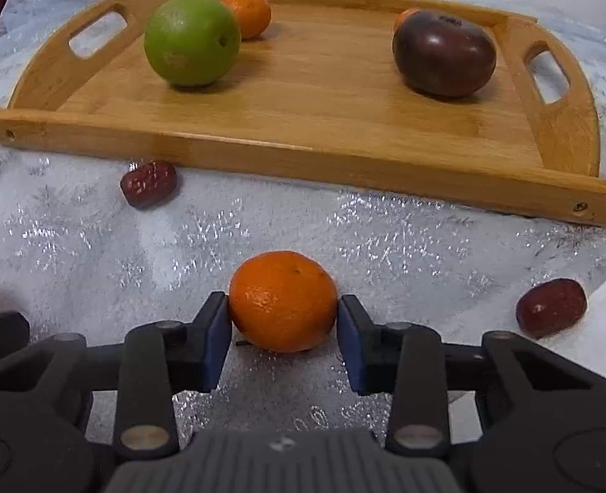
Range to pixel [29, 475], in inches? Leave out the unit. 1.8
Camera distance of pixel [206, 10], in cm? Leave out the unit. 24.6
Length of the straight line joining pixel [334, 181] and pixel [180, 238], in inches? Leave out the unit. 3.0
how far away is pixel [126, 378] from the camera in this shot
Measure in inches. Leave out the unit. 3.0
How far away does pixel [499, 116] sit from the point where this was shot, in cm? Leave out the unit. 26.1
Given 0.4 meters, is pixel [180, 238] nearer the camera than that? Yes
